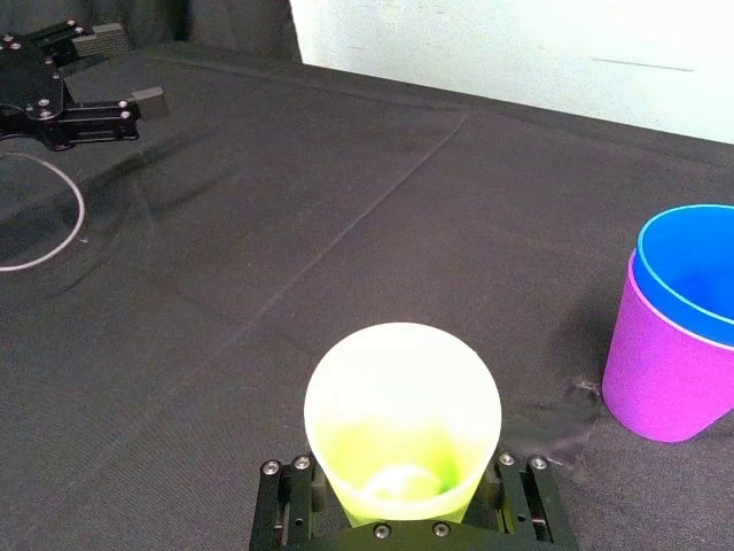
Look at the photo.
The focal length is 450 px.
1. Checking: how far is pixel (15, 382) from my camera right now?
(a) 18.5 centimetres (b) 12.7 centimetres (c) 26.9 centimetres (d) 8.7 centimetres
c
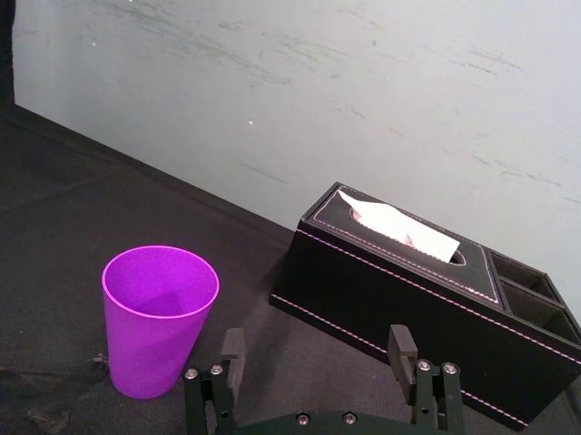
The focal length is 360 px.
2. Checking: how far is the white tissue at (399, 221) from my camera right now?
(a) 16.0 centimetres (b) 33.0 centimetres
b
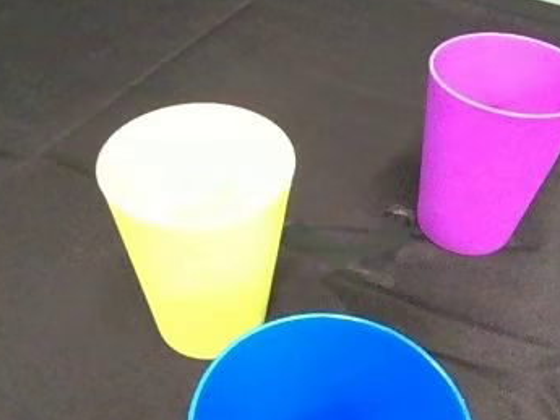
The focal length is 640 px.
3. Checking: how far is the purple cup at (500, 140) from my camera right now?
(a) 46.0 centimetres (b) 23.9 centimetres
b
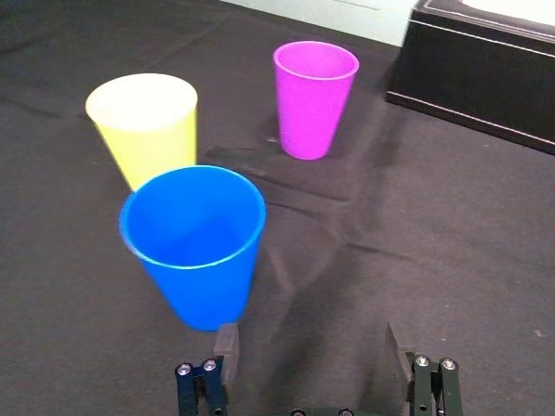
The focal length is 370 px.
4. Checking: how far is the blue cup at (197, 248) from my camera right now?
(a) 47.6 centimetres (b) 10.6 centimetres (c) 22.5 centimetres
c
